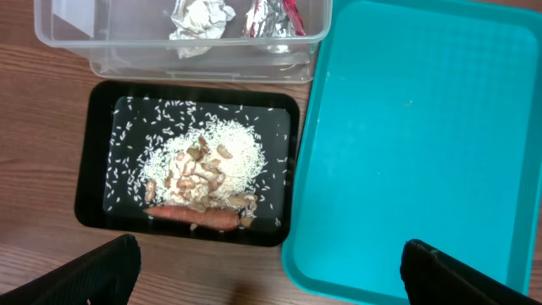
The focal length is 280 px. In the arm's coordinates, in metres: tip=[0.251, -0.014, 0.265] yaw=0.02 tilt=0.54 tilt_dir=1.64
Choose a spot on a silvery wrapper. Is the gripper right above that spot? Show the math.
Silvery wrapper: at (200, 16)
Spot straight below the gripper: (277, 195)
Error right in the picture: about -0.100 m
Error up in the picture: about 0.227 m
Picture right, in the arm's axes = (cos(yaw), sin(yaw)) = (cos(0.02), sin(0.02)) = (1.000, 0.020)
Picture up, in the arm's axes = (-sin(yaw), cos(yaw)) = (-0.020, 1.000)
Move = error right * picture right + error up * picture up = -0.100 * (1.000, 0.020) + 0.227 * (-0.020, 1.000) = (-0.105, 0.225) m
Target = tip + move = (0.251, -0.014) + (-0.105, 0.225) = (0.146, 0.211) m
Length of the move = sqrt((-0.105)^2 + 0.225^2) = 0.248 m
Lined up (within 0.02 m)? 0.248 >= 0.02, so no
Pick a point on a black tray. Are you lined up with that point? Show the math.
Black tray: at (124, 217)
Spot straight below the gripper: (277, 195)
Error right in the picture: about -0.207 m
Error up in the picture: about -0.033 m
Picture right, in the arm's axes = (cos(yaw), sin(yaw)) = (cos(0.02), sin(0.02)) = (1.000, 0.020)
Picture up, in the arm's axes = (-sin(yaw), cos(yaw)) = (-0.020, 1.000)
Move = error right * picture right + error up * picture up = -0.207 * (1.000, 0.020) + (-0.033) * (-0.020, 1.000) = (-0.206, -0.037) m
Target = tip + move = (0.251, -0.014) + (-0.206, -0.037) = (0.045, -0.051) m
Length of the move = sqrt((-0.206)^2 + (-0.037)^2) = 0.209 m
Lined up (within 0.02 m)? 0.209 >= 0.02, so no
